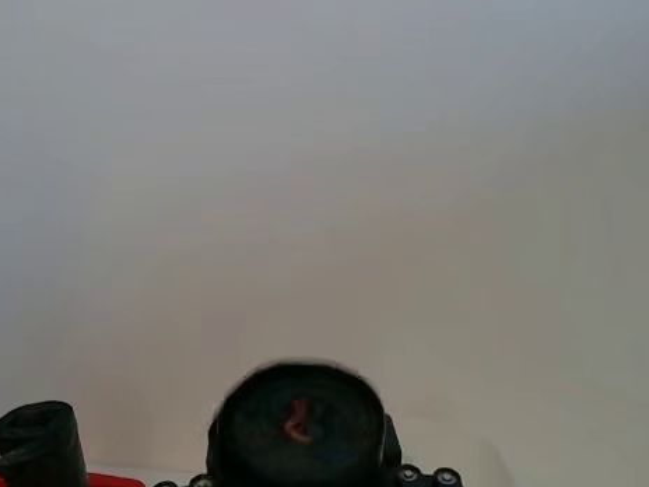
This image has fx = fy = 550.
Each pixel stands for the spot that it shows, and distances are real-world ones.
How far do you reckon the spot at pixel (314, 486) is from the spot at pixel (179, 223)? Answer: Straight line: 340 millimetres.
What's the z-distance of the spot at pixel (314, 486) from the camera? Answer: The camera is 119 millimetres from the spot at pixel (314, 486).
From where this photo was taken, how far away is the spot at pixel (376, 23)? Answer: About 380 millimetres.
